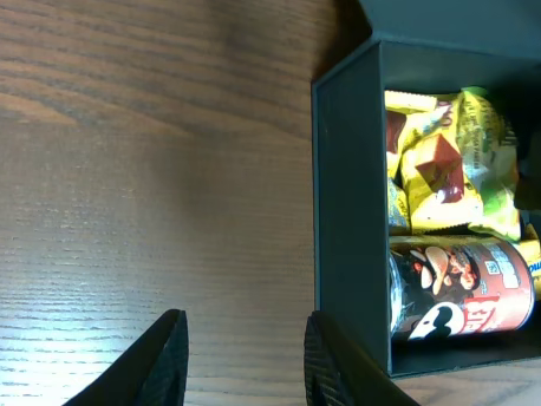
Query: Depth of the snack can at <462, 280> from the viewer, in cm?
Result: Roughly 22.0 cm
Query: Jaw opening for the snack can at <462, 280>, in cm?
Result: Roughly 5.8 cm
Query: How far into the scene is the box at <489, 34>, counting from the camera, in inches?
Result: Roughly 9.1 in
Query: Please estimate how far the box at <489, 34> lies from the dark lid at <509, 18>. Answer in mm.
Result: Roughly 33 mm
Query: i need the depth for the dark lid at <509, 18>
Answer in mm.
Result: Roughly 247 mm
